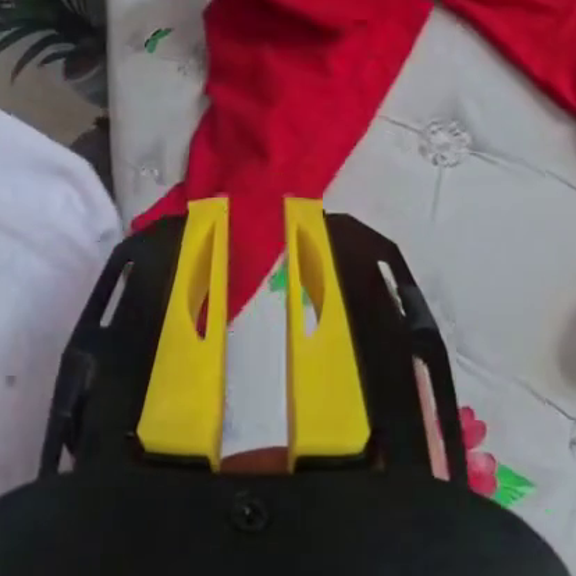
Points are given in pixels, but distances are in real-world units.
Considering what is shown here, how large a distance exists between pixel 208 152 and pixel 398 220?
15.4 centimetres

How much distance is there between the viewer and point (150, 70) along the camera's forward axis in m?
0.345

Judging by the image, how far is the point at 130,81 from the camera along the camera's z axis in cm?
35.3

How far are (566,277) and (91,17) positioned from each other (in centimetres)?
123.2

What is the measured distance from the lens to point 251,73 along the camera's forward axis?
278 millimetres

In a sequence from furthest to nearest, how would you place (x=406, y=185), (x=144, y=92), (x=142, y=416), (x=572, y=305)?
(x=144, y=92) > (x=406, y=185) > (x=572, y=305) > (x=142, y=416)

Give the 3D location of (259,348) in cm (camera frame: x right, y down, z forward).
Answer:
(-1.8, 3.9, 25.0)

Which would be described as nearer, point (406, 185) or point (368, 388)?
point (368, 388)

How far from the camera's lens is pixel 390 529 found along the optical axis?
0.050 m

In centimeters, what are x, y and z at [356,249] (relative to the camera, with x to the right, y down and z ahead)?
(1.8, -0.9, 9.8)

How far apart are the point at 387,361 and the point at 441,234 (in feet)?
0.561

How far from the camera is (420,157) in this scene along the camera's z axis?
0.776ft

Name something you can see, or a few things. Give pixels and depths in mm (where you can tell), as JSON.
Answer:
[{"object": "flower-patterned bed cover", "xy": [539, 309], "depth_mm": 199}, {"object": "red long sleeve", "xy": [345, 4]}]

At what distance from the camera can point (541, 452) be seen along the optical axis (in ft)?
0.610

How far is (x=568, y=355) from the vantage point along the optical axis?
19.0 centimetres

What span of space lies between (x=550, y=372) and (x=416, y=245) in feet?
0.354

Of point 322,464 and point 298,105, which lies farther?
point 298,105

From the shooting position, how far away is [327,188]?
258mm
